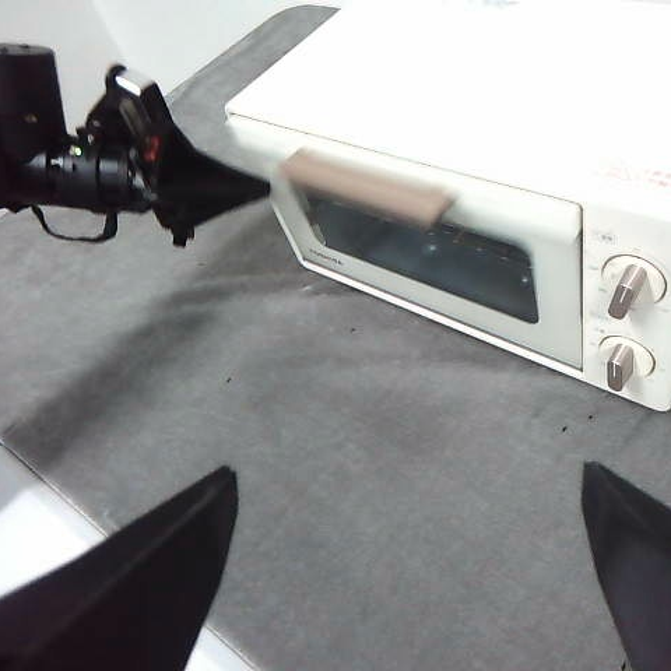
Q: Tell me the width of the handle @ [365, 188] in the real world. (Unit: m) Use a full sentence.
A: From the image, the width of the handle @ [365, 188] is estimated at 0.026m.
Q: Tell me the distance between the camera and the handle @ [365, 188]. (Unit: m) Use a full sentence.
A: From the viewpoint of this photo, the handle @ [365, 188] is 0.416m away.
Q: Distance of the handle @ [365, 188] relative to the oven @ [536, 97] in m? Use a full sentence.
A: The vector from the oven @ [536, 97] to the handle @ [365, 188] has a length of 0.124m.
